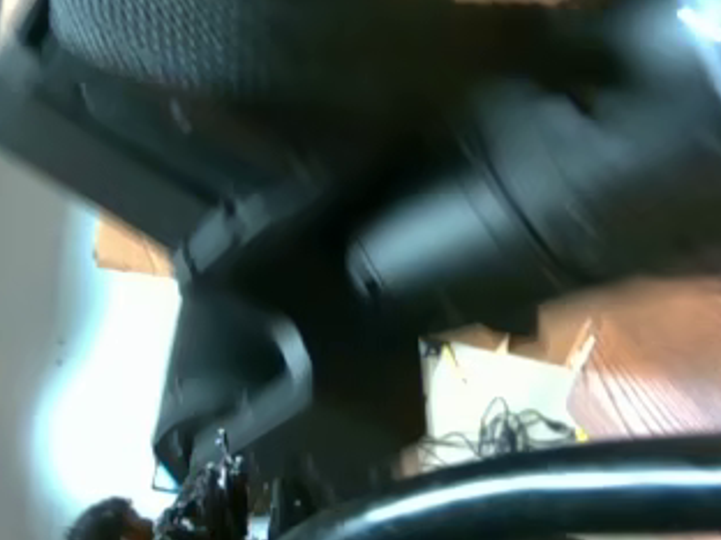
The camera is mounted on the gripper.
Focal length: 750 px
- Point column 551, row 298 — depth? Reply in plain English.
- The camera sees point column 551, row 298 at a depth of 15.1cm.
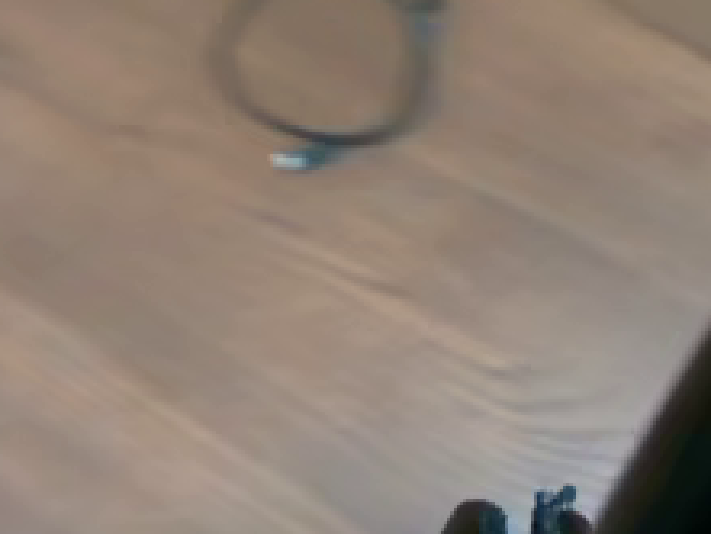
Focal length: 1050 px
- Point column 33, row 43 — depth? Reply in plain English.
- The camera sees point column 33, row 43 at a depth of 68.3cm.
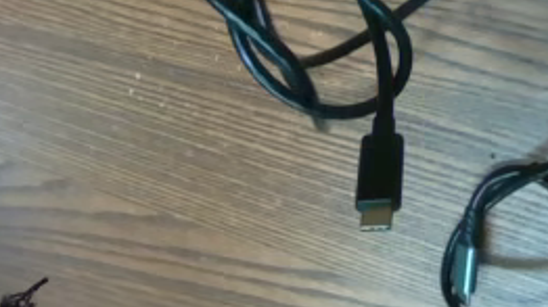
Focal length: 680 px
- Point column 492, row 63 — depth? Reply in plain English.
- The camera sees point column 492, row 63 at a depth of 25.7cm.
